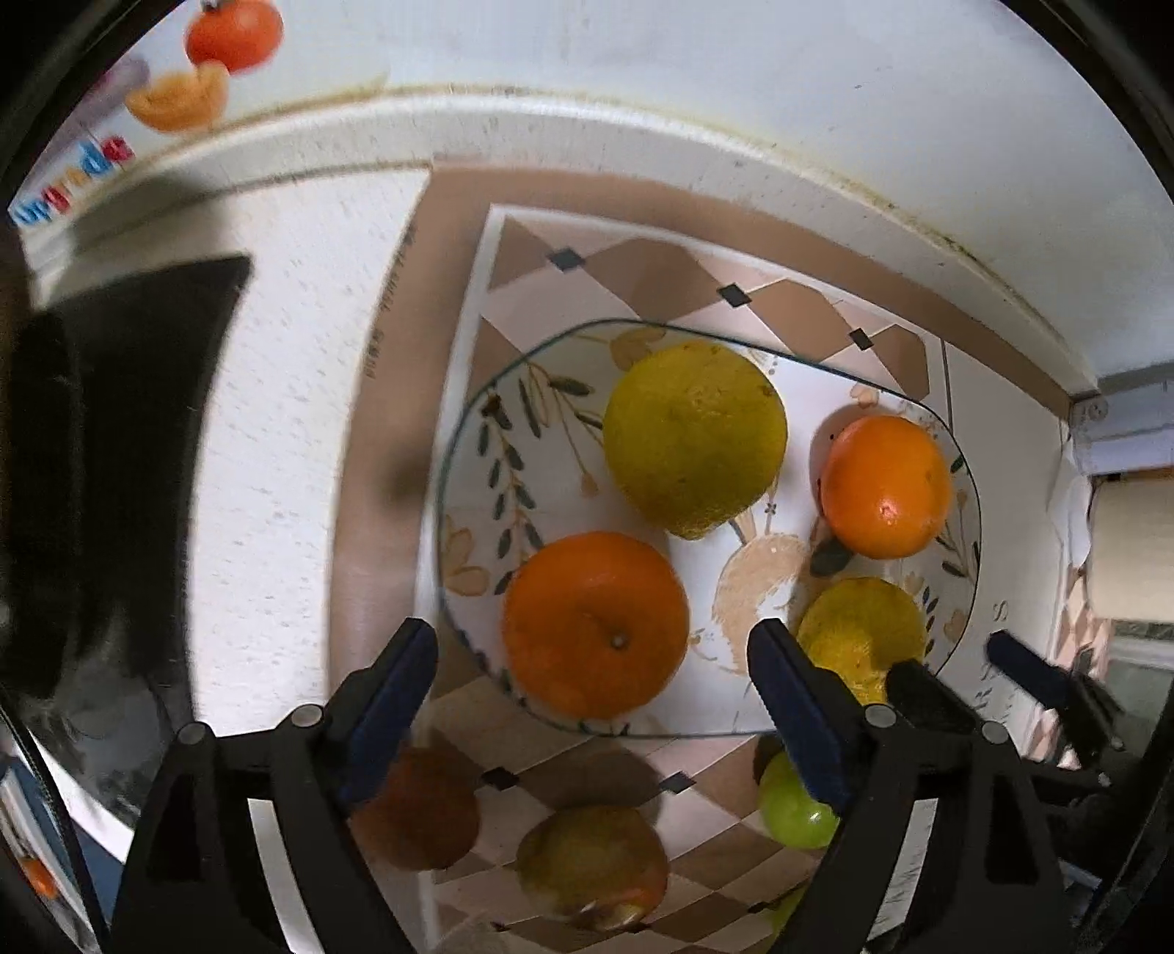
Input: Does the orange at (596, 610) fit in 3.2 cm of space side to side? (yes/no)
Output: No.
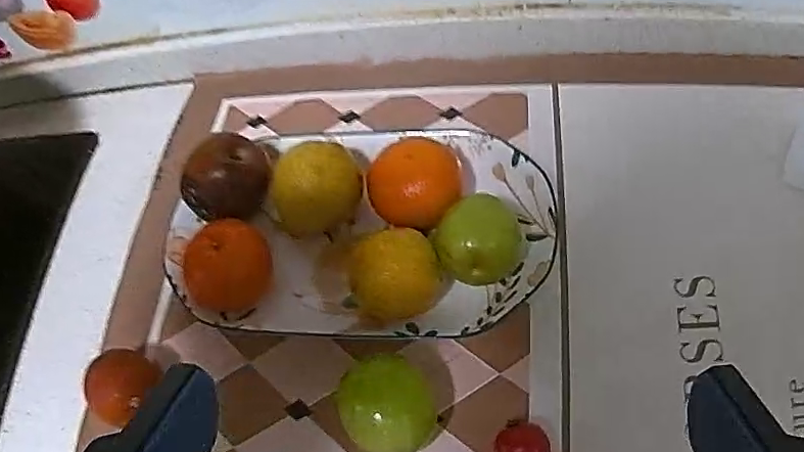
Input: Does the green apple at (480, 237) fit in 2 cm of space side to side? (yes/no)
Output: No.
